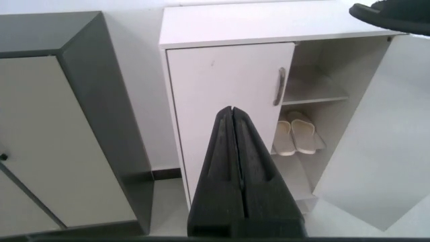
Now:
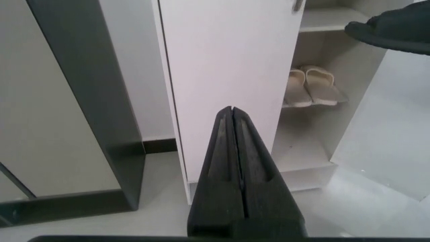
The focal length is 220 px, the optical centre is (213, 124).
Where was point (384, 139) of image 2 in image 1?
[354, 183]
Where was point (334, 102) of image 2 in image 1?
[313, 151]
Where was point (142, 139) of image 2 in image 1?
[151, 169]
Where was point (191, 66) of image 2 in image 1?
[197, 140]
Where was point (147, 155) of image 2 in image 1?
[155, 181]
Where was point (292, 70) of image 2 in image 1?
[280, 120]
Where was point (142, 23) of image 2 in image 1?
[155, 84]
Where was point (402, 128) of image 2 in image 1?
[366, 176]
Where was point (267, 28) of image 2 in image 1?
[255, 115]
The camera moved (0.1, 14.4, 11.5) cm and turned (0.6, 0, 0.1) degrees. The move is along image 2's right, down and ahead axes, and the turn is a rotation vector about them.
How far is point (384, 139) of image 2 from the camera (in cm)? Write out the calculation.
In image 1: (354, 183)
Lens distortion: small
With the camera's turn undone = (354, 183) rotated by (-0.6, 0, -0.1) degrees = (355, 185)
Parallax in y = 185 - 139 = 46 px
Pixels from centre = 185 - 124 = 61 px
Depth = (focal length × move down - pixels from centre × move ahead) / parallax = (220 × 14.4 - 61 × 11.5) / 46 = (3168 - 701.5) / 46 = 2466.5 / 46 = 53.6 cm
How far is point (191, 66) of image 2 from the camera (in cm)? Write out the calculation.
In image 1: (197, 140)
Lens distortion: small
With the camera's turn undone = (197, 140) rotated by (-0.6, 0, -0.1) degrees = (197, 142)
Parallax in y = 142 - 66 = 76 px
Pixels from centre = 142 - 124 = 18 px
Depth = (focal length × move down - pixels from centre × move ahead) / parallax = (220 × 14.4 - 18 × 11.5) / 76 = (3168 - 207) / 76 = 2961 / 76 = 39.0 cm
